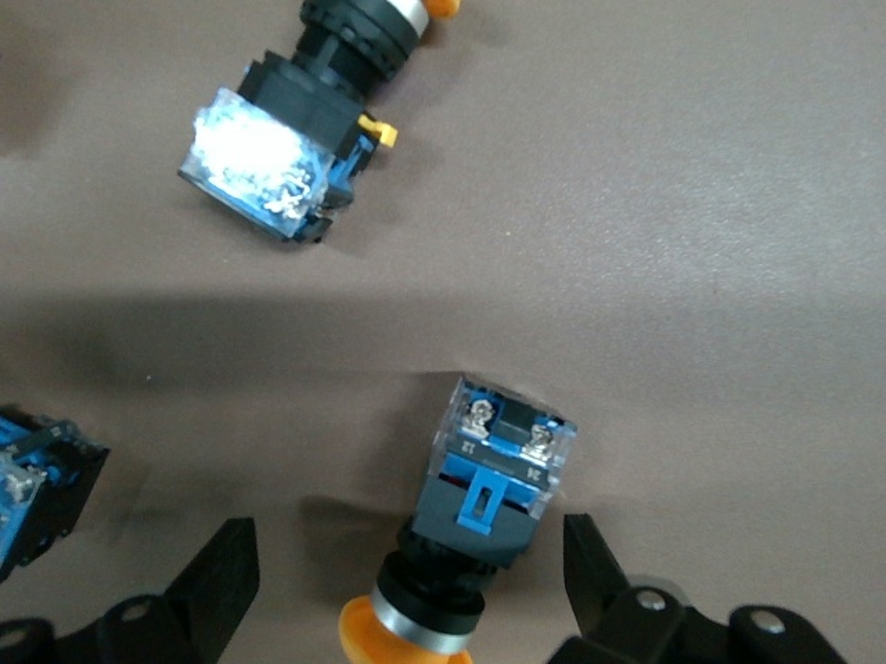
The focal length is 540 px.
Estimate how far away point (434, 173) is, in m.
0.16
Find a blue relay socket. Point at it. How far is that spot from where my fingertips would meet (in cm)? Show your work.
Where the fingertips would meet: at (410, 529), depth ≈ 16.4 cm
Blue relay socket: at (503, 446), depth ≈ 12.9 cm
Ahead = object depth - fingertip depth = 12.9 - 16.4 = -3.5 cm
Right of the fingertips ≈ 2.5 cm
Down from the fingertips ≈ -3.3 cm
Distance = √(ahead² + right² + down²) = √((-3.5)² + 2.5² + (-3.3)²) = 5.4 cm
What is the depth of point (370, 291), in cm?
16.0
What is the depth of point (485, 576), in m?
0.14
